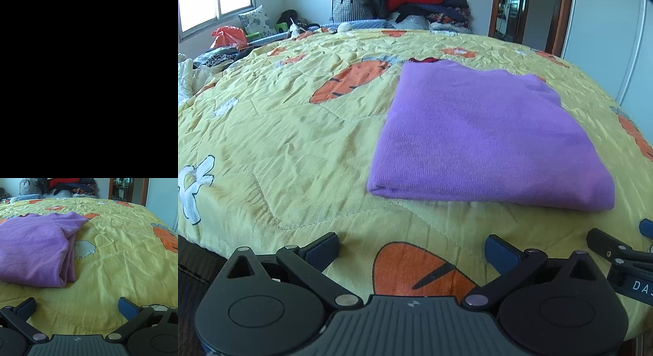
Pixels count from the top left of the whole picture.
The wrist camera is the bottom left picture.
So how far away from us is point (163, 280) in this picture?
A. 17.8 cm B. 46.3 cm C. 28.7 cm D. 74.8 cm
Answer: A. 17.8 cm
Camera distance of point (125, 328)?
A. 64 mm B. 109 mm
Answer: A. 64 mm
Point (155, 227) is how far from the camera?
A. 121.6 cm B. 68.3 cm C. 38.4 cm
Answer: C. 38.4 cm
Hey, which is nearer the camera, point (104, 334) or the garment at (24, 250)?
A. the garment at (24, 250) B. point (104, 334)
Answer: B. point (104, 334)
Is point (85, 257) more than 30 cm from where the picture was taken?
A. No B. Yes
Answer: A. No
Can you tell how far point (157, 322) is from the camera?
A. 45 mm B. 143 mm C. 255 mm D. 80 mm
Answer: D. 80 mm
